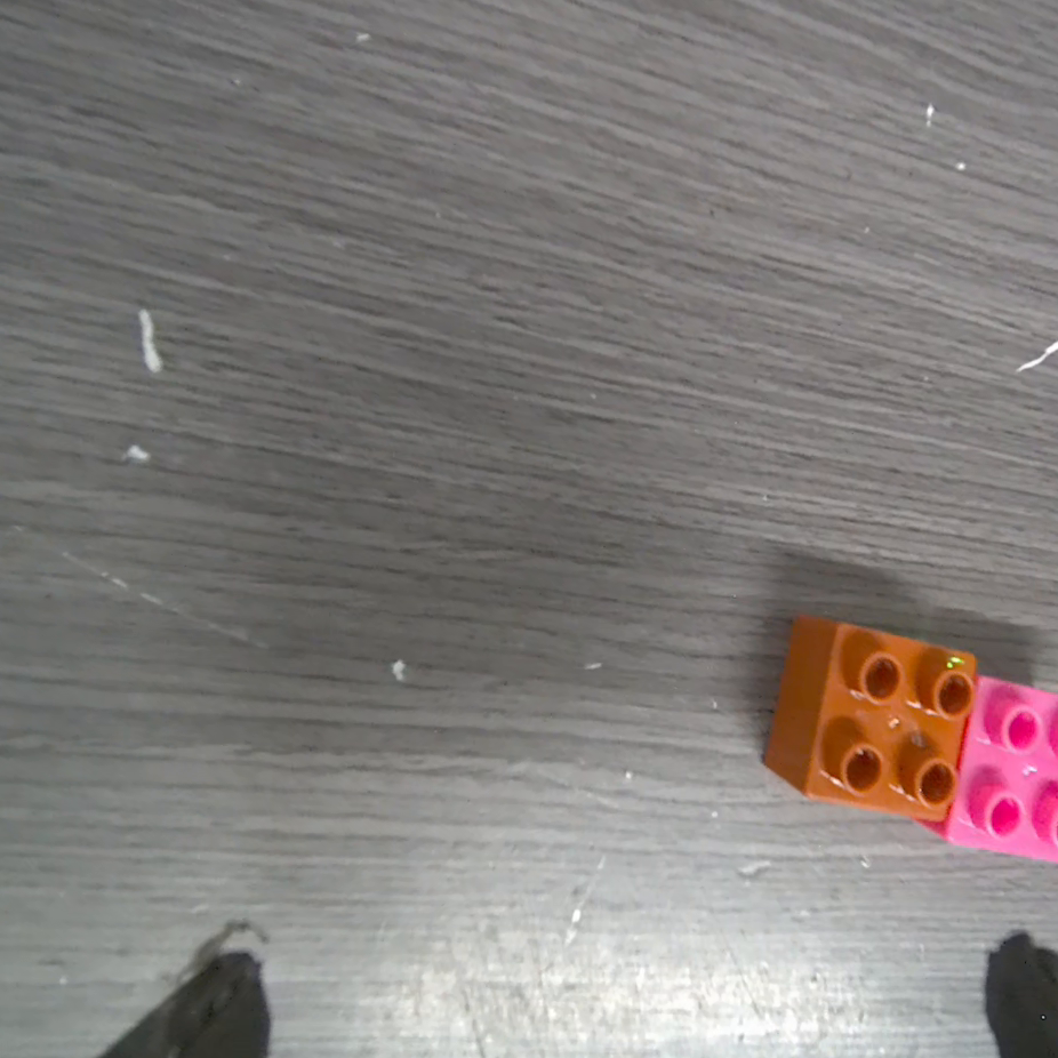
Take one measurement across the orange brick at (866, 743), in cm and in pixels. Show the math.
Real span ≈ 3.0 cm
Opposite edges: (853, 805), (890, 635)
Apparent span = sqrt((890 - 853)^2 + (805 - 635)^2) = 174 px
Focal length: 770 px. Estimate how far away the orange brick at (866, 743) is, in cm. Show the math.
Distance from the camera = focal length * real span / apparent span = 770 * 3.0 / 174 = 13.3 cm
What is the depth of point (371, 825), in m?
0.140
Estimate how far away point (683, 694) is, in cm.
15.5
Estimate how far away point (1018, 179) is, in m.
0.172
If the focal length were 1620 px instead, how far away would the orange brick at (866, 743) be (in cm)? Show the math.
Distance from the camera = focal length * real span / apparent span = 1620 * 3.0 / 174 = 27.9 cm
